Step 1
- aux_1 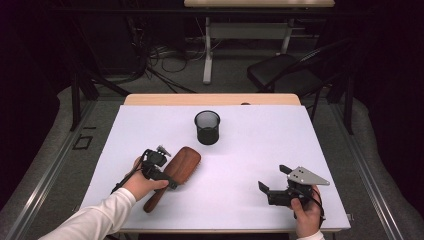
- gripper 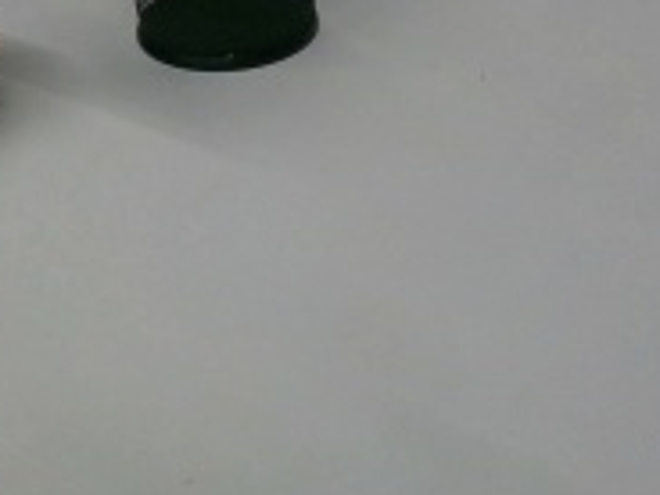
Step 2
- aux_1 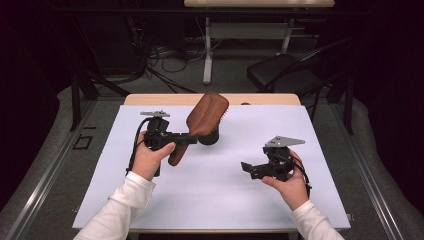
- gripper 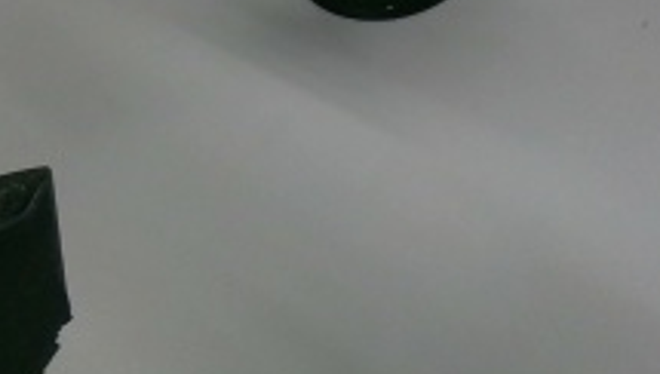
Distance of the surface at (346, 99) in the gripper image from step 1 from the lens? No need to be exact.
I'd say 310 millimetres.

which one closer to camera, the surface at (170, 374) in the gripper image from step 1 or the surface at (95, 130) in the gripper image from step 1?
Looks like the surface at (170, 374) in the gripper image from step 1.

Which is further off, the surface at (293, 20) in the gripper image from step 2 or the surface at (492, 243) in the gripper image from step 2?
It's the surface at (293, 20) in the gripper image from step 2.

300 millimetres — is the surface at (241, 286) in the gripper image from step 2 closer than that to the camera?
Yes

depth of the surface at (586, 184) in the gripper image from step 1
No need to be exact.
Looks like 268 millimetres.

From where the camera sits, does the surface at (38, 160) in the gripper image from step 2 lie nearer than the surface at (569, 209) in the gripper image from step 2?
No

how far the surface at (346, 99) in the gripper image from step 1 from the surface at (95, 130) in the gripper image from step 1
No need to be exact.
Looks like 99 millimetres.

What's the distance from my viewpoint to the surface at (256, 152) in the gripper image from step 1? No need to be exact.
Maybe 283 millimetres.

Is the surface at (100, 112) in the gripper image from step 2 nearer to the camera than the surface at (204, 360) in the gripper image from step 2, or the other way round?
The surface at (204, 360) in the gripper image from step 2 is closest.

